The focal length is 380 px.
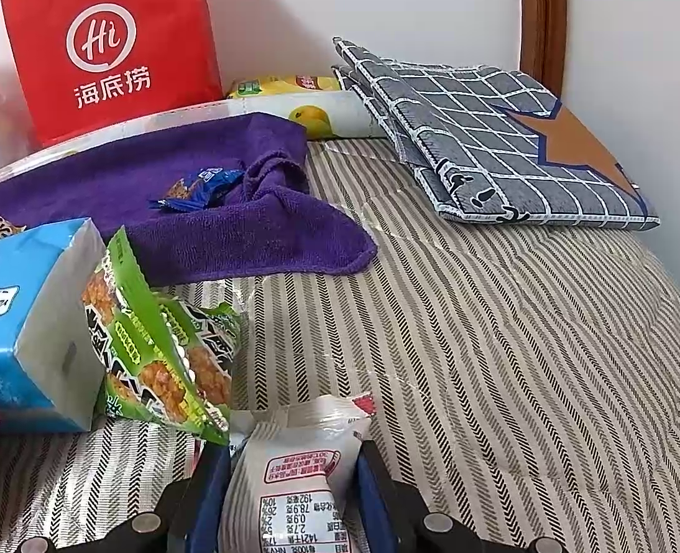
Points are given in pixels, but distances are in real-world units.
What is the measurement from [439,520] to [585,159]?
37.9 centimetres

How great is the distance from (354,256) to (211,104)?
0.254m

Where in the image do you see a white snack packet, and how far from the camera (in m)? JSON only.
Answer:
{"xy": [302, 519], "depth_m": 0.079}

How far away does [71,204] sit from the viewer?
27.7 centimetres

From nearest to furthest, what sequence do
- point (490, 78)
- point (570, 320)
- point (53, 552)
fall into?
1. point (53, 552)
2. point (570, 320)
3. point (490, 78)

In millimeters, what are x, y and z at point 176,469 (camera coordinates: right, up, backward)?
(-56, -65, -110)

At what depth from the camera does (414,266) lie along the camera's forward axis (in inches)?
8.15

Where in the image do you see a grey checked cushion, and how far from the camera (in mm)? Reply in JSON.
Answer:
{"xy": [495, 134], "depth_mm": 323}

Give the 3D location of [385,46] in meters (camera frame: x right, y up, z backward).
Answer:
(0.075, 0.335, -0.478)

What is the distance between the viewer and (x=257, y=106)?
1.134 ft

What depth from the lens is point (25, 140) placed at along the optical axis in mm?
348

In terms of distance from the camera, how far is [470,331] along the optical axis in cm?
17.0

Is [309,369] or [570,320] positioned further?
[570,320]

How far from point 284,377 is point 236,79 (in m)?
0.468

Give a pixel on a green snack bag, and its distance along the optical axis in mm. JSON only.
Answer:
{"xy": [153, 345], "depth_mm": 88}

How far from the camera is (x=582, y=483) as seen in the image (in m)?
0.109

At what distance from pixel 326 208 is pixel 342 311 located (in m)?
0.058

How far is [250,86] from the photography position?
405 millimetres

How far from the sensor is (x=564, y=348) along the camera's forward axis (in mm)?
163

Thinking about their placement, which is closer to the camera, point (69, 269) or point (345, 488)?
point (345, 488)
